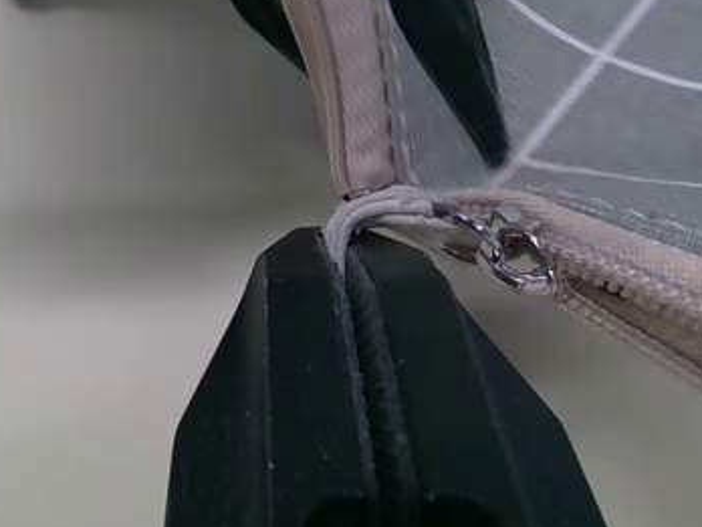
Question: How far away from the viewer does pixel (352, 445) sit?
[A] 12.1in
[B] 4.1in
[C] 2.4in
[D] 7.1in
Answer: [C] 2.4in

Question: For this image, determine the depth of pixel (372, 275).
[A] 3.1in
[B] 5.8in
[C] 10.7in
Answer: [A] 3.1in

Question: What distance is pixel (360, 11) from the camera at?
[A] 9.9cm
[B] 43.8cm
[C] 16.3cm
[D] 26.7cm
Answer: [A] 9.9cm

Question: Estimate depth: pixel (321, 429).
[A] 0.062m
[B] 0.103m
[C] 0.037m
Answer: [A] 0.062m

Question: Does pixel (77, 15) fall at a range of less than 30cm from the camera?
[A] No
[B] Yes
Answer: [B] Yes

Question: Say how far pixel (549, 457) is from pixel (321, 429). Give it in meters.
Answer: 0.018m

